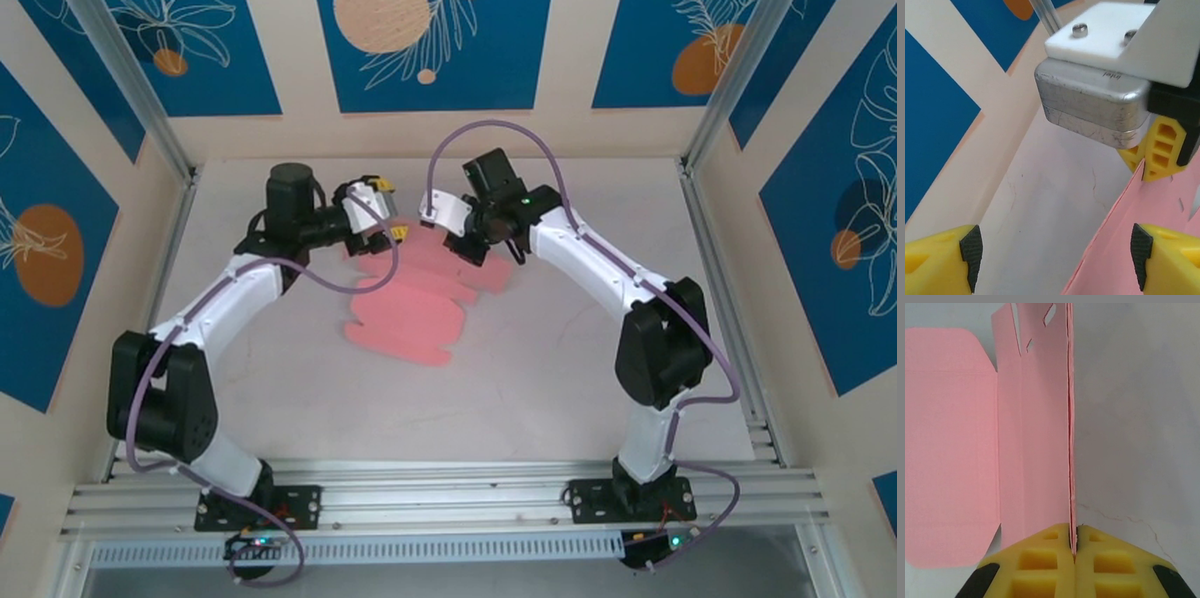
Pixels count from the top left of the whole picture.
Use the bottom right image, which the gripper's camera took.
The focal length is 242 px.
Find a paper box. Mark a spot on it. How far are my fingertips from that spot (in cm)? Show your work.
Where the fingertips would meet: at (1075, 536), depth ~ 9.4 cm
Paper box: at (939, 444), depth ~ 22.4 cm
Forward = object depth - fingertip depth = 22.4 - 9.4 = 13.0 cm
Right of the fingertips ~ -12.6 cm
Down from the fingertips ~ -3.9 cm
Straight-line distance = sqrt(forward**2 + right**2 + down**2) = sqrt(13.0**2 + (-12.6)**2 + (-3.9)**2) = 18.5 cm
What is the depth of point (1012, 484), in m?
0.212
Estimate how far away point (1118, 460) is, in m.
0.293
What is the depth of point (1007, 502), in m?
0.219
